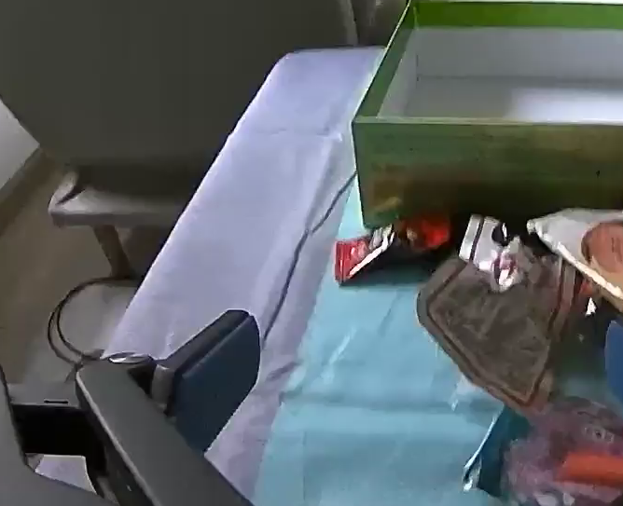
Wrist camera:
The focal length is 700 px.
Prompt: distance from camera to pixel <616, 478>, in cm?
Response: 23.2 centimetres.

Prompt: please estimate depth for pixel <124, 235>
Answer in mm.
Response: 1317 millimetres.

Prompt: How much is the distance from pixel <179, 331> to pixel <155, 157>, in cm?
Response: 77.4 centimetres.

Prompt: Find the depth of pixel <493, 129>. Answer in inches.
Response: 13.3 inches.

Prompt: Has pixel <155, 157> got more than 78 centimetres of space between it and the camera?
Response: Yep.

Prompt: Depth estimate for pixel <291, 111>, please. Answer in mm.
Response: 535 millimetres.

